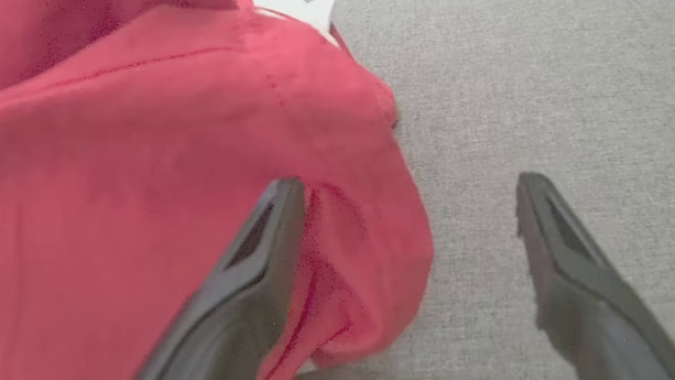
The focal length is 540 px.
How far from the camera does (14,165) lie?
0.364ft

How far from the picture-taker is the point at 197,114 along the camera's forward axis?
0.367 feet

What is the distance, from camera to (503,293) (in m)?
0.176

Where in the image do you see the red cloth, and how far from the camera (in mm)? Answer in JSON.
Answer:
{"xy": [34, 165], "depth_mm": 112}

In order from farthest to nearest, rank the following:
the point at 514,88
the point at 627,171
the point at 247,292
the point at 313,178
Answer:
the point at 514,88 → the point at 627,171 → the point at 313,178 → the point at 247,292

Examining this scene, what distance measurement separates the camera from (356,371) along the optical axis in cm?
17.3

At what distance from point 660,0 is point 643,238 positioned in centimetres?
17.7

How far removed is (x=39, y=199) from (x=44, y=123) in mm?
16

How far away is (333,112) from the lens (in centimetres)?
11.4

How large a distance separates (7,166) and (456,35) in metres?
0.238

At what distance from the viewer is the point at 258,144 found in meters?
0.120

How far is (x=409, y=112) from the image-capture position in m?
0.250

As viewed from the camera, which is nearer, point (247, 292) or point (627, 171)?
point (247, 292)

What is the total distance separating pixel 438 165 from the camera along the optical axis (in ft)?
0.726

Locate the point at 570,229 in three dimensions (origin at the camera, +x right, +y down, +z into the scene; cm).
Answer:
(3.7, 0.6, 8.2)

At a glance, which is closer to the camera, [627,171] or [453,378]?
[453,378]

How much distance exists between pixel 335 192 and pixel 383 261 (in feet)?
0.080

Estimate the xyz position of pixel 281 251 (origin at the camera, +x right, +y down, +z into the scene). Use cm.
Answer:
(-0.9, 1.0, 9.0)
